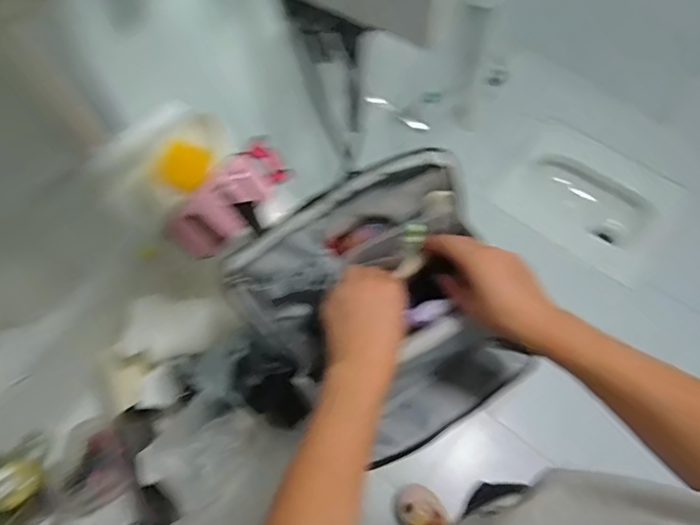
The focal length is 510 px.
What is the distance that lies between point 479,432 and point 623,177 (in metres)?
1.062

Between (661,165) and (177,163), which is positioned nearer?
(177,163)

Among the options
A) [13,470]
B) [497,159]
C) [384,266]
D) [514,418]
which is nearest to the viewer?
[384,266]

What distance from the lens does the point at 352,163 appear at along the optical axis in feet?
3.321

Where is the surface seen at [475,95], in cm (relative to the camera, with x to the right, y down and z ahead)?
(43.7, -58.0, 176.4)

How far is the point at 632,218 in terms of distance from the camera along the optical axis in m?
1.833

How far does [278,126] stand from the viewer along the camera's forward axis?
0.983 m

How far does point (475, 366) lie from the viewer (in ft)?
1.795

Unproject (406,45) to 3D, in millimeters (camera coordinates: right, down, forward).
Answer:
(145, -557, 1300)

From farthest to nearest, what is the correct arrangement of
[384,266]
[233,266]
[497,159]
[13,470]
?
[497,159]
[13,470]
[384,266]
[233,266]

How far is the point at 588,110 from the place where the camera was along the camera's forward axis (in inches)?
70.92

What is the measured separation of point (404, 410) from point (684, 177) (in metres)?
1.793

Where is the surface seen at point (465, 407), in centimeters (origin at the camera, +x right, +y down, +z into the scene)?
(12.3, 15.3, 53.6)

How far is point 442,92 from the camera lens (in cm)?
139.1

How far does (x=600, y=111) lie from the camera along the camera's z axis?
1809 mm

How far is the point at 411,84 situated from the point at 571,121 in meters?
0.772

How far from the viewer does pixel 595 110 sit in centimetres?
180.9

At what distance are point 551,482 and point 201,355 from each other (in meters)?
0.445

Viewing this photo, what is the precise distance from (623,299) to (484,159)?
2.162 ft

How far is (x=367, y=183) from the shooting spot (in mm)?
436

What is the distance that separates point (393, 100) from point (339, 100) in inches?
19.26

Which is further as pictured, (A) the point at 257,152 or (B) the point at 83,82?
(A) the point at 257,152

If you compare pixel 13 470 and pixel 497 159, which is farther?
pixel 497 159
